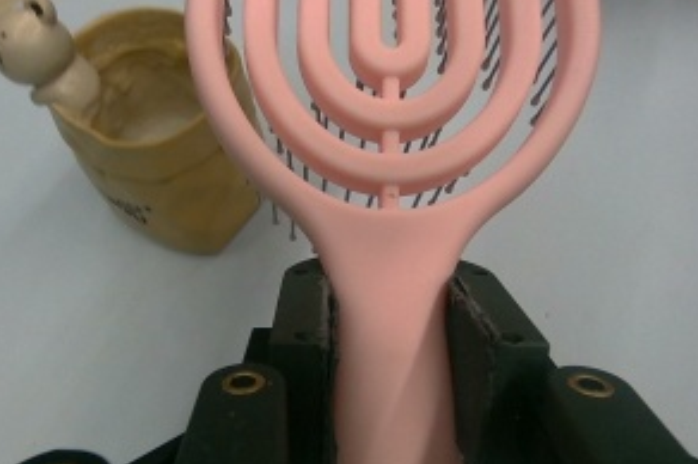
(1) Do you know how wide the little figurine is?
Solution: around 2.2 cm
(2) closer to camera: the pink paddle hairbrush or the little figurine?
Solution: the pink paddle hairbrush
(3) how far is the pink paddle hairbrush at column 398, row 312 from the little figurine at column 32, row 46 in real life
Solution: around 16.6 cm
